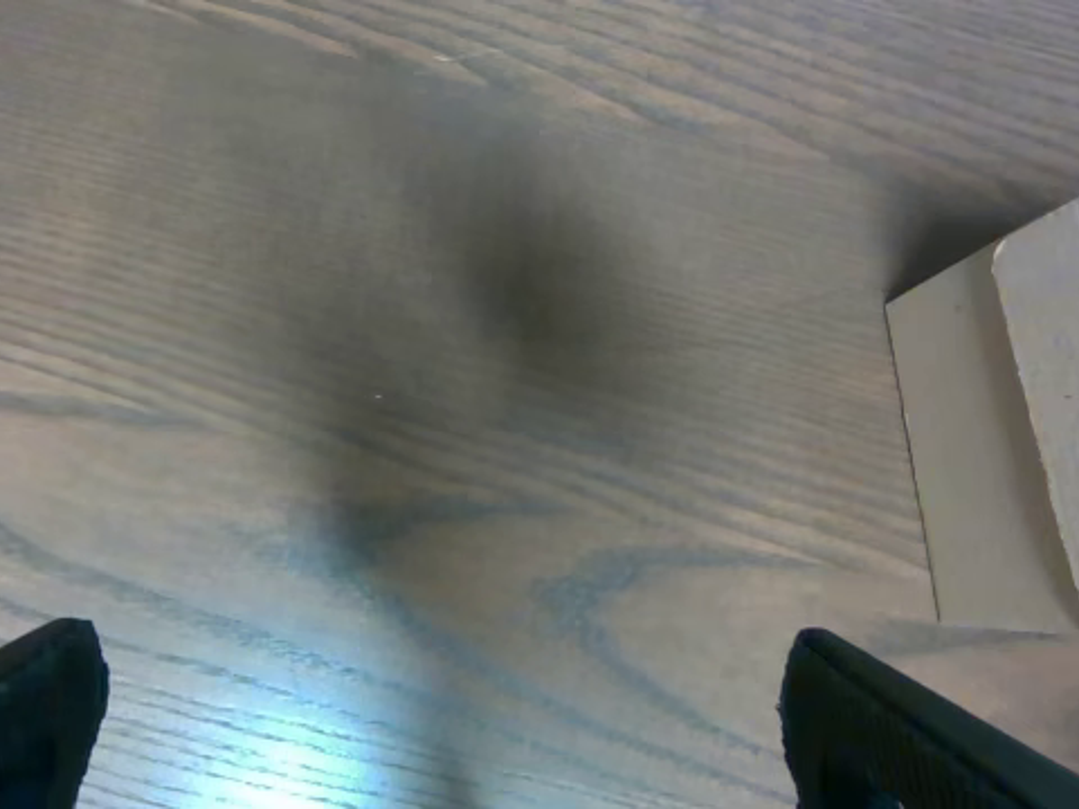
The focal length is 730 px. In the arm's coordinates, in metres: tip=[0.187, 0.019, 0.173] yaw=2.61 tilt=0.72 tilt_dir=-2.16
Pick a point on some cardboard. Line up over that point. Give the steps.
Cardboard: at (1019, 329)
Where the gripper would land: (407, 620)
Gap right in the picture: about 0.201 m
Gap up in the picture: about 0.096 m
Picture right, in the arm's axes = (cos(yaw), sin(yaw)) = (cos(2.61), sin(2.61)) = (-0.862, 0.507)
Picture up, in the arm's axes = (-sin(yaw), cos(yaw)) = (-0.507, -0.862)
Move = gap right * picture right + gap up * picture up = 0.201 * (-0.862, 0.507) + 0.096 * (-0.507, -0.862) = (-0.222, 0.019) m
Goal = tip + move = (0.187, 0.019) + (-0.222, 0.019) = (-0.035, 0.038) m
Distance to move = sqrt((-0.222)^2 + 0.019^2) = 0.223 m
Lined up before moving (within 0.02 m)? 0.223 >= 0.02, so no
